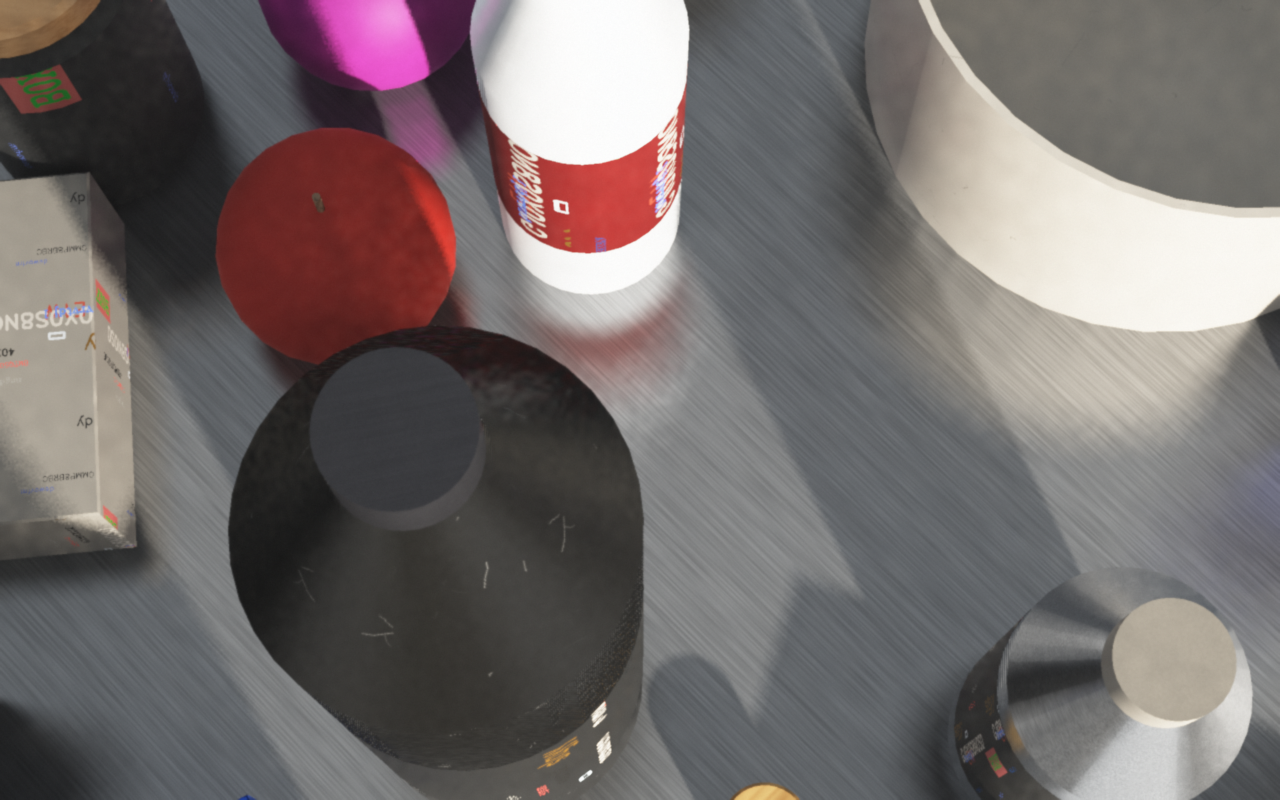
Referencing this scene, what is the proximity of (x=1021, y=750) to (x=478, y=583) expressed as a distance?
0.211 metres

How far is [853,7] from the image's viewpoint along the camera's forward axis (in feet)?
2.419

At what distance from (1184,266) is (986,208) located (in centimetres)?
6.4

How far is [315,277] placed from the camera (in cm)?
64.2

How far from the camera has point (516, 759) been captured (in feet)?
1.677

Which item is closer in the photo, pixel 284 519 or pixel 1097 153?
pixel 284 519

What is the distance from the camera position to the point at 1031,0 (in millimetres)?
734

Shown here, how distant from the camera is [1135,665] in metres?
0.514

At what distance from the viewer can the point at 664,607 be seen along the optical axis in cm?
68.1

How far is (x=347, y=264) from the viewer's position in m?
0.642

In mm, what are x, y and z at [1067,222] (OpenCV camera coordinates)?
(127, -53, 634)

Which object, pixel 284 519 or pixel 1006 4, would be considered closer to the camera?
pixel 284 519

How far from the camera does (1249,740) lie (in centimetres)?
67.0

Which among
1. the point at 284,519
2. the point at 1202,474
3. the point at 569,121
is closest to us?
the point at 284,519

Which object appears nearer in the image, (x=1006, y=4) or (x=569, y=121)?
(x=569, y=121)

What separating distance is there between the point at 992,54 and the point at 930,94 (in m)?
0.097

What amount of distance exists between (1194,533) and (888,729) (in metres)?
0.119

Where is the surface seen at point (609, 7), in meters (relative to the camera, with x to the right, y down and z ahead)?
(-0.008, -0.100, 0.541)

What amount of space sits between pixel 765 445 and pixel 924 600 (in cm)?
7.2

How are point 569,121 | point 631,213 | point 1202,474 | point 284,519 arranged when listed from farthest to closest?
point 1202,474
point 631,213
point 569,121
point 284,519

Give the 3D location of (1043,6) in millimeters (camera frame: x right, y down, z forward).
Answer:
(139, -135, 733)

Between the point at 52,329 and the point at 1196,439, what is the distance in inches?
14.42

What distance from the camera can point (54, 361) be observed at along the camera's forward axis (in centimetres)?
65.2
